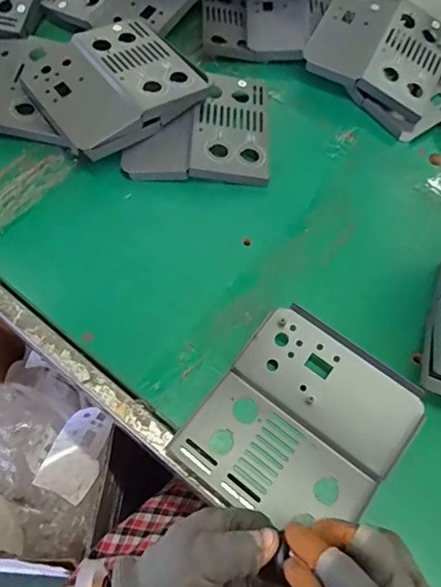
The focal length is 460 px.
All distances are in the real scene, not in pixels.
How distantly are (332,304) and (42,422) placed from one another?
53.7 centimetres

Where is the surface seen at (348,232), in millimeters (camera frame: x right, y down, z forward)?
(142, -67, 514)

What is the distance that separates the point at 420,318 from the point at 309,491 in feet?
0.672

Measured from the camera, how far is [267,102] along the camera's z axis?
57.9 cm

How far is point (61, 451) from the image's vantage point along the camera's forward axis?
2.450ft

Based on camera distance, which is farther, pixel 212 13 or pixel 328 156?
pixel 212 13

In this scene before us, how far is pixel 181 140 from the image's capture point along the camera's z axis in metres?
0.535

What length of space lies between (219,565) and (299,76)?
0.575 meters

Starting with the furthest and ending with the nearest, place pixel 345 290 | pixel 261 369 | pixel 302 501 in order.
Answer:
pixel 345 290
pixel 261 369
pixel 302 501

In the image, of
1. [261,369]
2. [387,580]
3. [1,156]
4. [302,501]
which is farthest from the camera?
[1,156]

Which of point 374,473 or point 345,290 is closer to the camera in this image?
point 374,473

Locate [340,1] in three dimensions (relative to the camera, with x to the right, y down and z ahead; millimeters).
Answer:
(158, -387, 613)

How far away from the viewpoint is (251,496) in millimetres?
383

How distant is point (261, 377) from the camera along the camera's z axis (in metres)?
0.421

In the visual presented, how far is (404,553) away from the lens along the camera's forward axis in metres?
0.281

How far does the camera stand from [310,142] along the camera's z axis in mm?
559

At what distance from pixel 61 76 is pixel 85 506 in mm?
601

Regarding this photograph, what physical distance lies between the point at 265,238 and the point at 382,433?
0.747ft

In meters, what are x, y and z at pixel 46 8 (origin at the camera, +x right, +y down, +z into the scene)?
(-0.239, -0.392, 0.638)

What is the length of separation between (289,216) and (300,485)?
0.912ft

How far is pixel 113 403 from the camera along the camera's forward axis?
1.374 ft

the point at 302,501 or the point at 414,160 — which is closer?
the point at 302,501

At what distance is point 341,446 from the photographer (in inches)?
15.73
